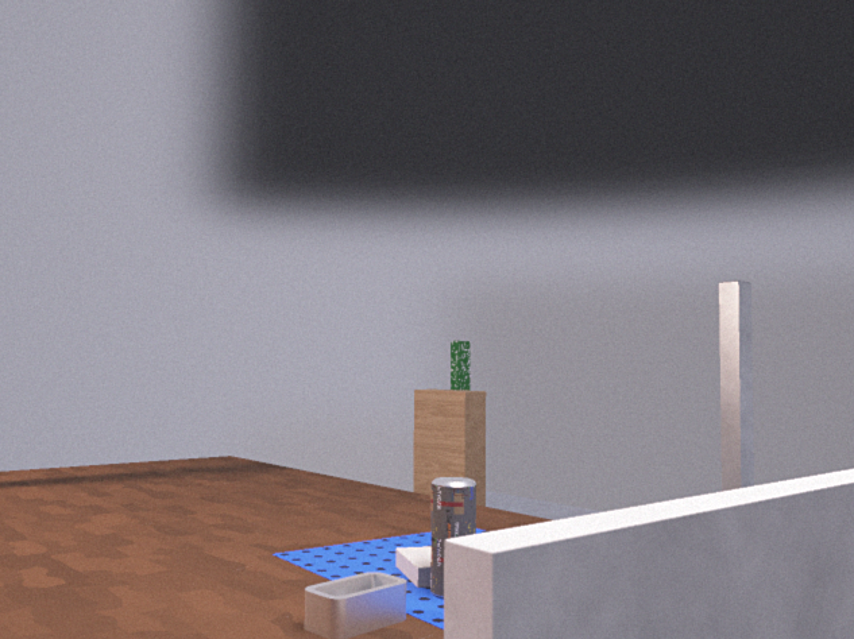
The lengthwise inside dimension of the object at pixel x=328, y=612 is 8.9 cm.
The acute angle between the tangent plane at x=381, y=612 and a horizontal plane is 90°.
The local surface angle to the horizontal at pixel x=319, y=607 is 90°.
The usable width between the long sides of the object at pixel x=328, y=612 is 4.2 cm.
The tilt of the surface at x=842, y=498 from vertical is 0°.
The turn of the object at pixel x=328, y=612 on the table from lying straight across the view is 47°.
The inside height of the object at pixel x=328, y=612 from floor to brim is 3.1 cm.
